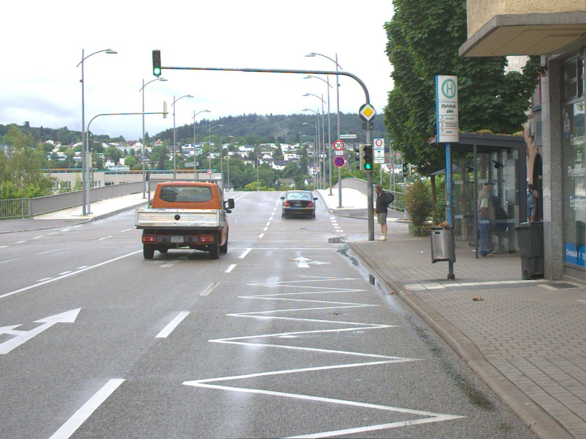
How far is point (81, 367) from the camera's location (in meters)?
11.2

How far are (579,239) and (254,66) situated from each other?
23.0 metres

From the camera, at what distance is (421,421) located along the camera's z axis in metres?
8.63

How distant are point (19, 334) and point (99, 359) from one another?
7.38 feet

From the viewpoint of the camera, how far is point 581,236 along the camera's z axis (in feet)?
64.3

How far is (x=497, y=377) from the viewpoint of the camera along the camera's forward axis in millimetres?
10591

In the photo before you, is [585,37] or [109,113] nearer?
[585,37]

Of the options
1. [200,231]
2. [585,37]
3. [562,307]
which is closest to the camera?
[562,307]

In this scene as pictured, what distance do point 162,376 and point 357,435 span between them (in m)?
3.03

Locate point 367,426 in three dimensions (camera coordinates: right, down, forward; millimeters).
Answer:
(506, 1389, 8483)

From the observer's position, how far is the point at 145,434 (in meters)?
8.17

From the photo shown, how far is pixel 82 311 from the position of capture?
1667cm

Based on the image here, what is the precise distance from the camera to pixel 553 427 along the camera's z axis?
832cm

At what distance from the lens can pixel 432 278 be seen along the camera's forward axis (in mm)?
22780

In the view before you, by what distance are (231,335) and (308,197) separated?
160ft

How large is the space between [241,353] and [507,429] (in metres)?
4.35

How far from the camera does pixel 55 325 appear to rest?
1468cm

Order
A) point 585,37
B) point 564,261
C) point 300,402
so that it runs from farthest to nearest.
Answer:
point 564,261 → point 585,37 → point 300,402

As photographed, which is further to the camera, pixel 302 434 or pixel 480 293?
pixel 480 293

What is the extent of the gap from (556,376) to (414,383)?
117 centimetres

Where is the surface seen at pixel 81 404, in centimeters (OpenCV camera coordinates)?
(-155, 135, 925)

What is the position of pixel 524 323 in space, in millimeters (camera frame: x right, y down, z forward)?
(2549, 1140, 13806)

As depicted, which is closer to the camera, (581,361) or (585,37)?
(581,361)
